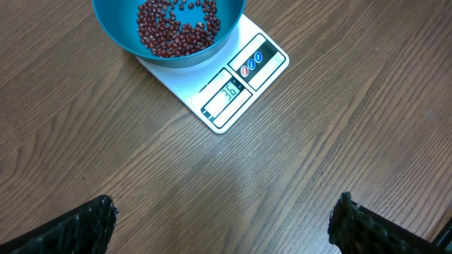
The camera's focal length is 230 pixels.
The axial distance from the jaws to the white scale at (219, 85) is 23.5cm.
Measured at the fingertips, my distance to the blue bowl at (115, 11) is 27.4cm.
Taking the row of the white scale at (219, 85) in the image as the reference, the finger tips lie below it.
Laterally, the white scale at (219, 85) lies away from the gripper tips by 1.0cm to the left.
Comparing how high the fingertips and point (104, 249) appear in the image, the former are higher.
